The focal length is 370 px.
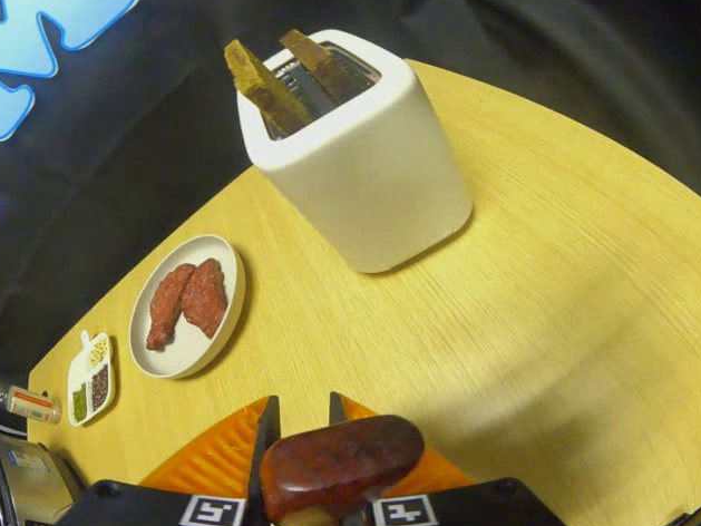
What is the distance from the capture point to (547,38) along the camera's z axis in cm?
43.7

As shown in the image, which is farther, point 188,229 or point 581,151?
point 188,229

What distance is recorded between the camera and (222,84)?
1.584 ft

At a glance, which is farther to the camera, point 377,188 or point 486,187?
point 486,187

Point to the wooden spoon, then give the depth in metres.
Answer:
(338, 470), 0.070 metres

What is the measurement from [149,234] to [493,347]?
595mm

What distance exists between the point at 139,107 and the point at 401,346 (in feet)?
1.758

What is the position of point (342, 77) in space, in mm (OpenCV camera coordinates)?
(-1, -128, 191)

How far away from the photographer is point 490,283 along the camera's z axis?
0.262 metres

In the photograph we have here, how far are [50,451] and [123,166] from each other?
580 millimetres

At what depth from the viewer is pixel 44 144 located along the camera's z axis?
0.387m

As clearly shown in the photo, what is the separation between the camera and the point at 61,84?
34.8cm

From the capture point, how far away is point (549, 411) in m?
0.192

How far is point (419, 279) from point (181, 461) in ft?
0.793

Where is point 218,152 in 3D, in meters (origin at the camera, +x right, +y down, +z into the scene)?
(-0.220, -0.214, 0.552)

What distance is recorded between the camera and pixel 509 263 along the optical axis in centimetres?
26.2

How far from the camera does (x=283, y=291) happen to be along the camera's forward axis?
1.166 feet

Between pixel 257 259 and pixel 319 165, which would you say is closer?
pixel 319 165

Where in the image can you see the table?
(593, 289)
